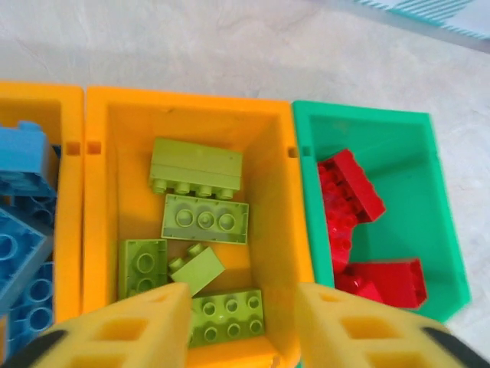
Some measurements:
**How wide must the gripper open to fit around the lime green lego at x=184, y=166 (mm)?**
32 mm

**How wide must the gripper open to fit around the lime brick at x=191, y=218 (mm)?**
29 mm

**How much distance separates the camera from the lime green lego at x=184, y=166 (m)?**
0.207 m

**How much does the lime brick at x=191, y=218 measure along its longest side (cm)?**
6.1 cm

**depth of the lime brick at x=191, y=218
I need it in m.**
0.217 m

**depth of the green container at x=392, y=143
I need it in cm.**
23.6 cm

